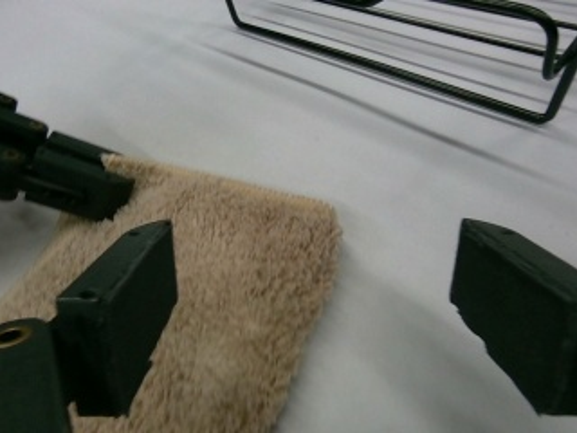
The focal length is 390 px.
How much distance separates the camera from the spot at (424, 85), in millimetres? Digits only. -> 195
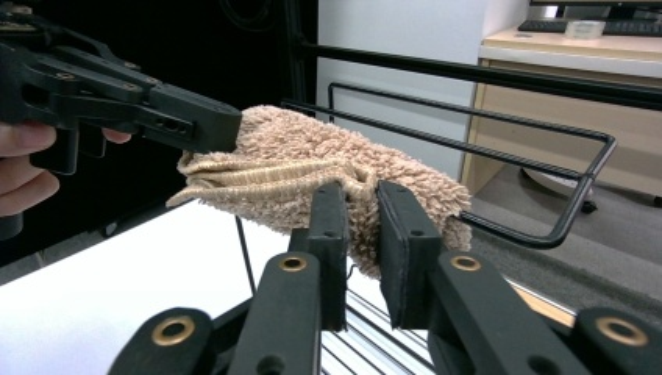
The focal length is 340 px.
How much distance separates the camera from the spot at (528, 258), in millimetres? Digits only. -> 1285
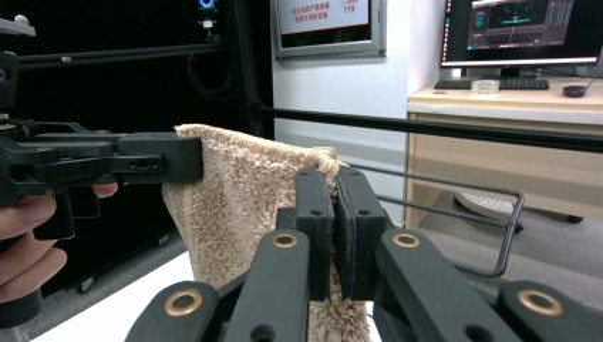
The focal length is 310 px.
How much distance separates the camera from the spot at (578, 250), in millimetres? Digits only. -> 1418
